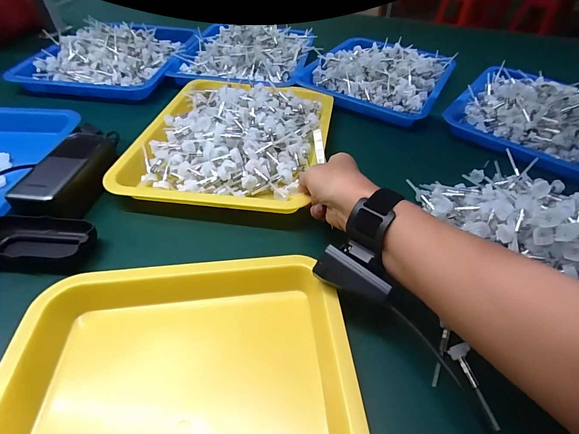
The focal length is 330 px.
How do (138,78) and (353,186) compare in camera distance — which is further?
(138,78)

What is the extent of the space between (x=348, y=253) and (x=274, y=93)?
0.372m

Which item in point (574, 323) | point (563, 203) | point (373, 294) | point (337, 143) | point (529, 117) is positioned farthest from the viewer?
point (337, 143)

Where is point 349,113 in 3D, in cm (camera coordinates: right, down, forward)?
(12.1, -20.6, 65.8)

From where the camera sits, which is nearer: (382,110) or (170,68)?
(382,110)

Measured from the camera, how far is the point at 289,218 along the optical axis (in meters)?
0.426

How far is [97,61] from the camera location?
2.142 feet

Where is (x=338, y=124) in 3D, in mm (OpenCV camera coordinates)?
(105, -193, 685)

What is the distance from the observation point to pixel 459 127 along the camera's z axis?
541mm

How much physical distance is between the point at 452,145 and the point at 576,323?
0.458 metres

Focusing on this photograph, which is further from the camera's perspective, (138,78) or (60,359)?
(138,78)

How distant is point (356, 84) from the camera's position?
610mm

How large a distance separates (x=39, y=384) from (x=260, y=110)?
0.401 meters

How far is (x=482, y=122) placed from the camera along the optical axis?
1.835ft

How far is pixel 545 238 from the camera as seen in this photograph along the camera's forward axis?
1.029 ft

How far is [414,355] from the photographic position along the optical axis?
293mm

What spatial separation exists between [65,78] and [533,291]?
755 millimetres

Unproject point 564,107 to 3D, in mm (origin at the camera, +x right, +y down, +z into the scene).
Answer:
(458, -182, 518)

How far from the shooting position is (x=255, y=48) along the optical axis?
0.680 metres

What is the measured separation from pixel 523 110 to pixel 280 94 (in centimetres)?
40.1

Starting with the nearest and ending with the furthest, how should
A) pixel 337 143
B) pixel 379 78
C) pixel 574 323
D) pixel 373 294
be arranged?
pixel 574 323 → pixel 373 294 → pixel 379 78 → pixel 337 143

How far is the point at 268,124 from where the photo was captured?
480mm

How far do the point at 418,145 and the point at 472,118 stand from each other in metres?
0.101
